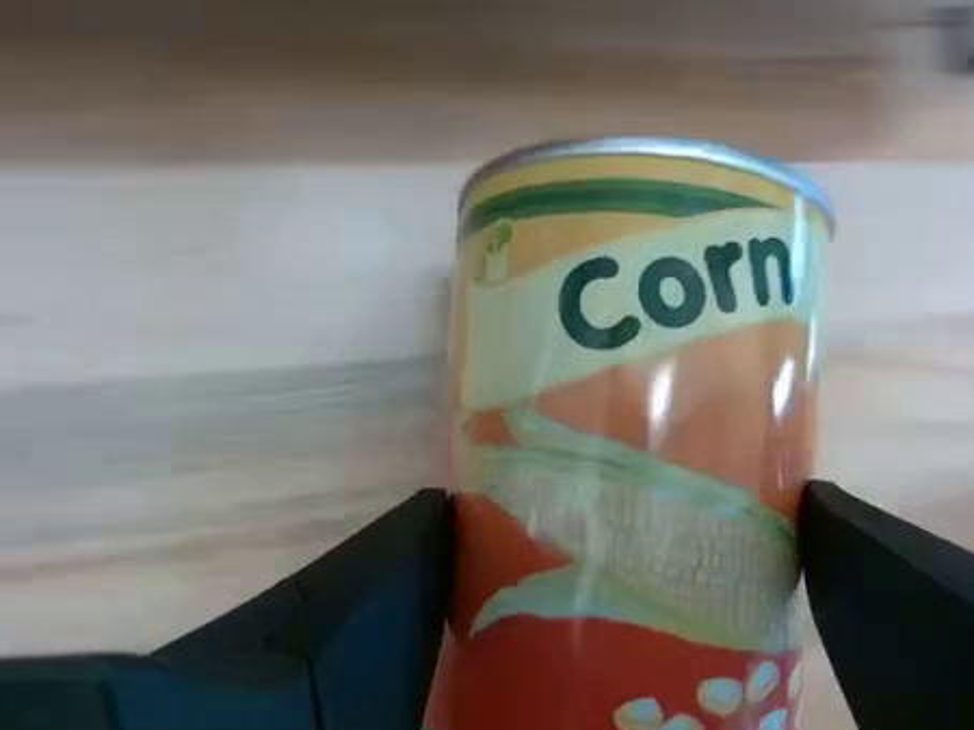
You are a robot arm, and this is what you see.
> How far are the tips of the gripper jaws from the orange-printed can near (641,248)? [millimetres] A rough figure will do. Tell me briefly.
approx 43 millimeters
